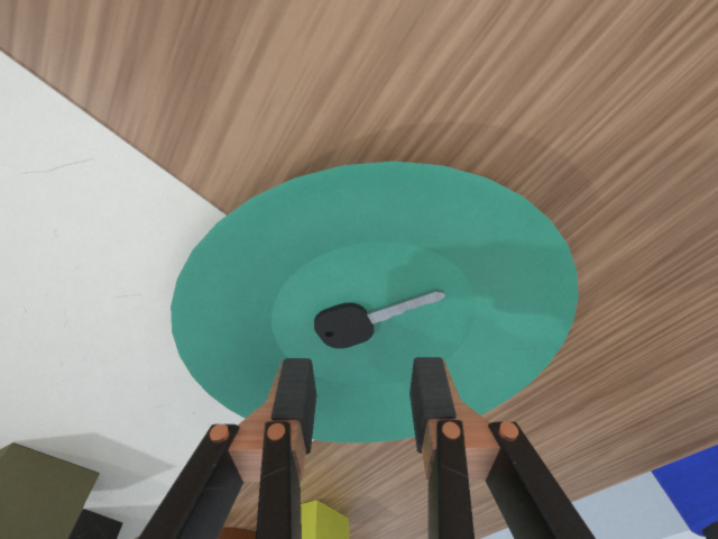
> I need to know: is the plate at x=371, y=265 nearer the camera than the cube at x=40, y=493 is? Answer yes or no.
Yes.
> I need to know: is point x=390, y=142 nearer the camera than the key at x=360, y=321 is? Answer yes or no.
Yes.
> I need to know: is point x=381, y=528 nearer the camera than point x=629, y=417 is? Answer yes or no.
No.
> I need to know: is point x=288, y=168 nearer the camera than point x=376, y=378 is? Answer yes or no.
Yes.
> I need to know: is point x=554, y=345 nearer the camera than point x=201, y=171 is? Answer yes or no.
No.
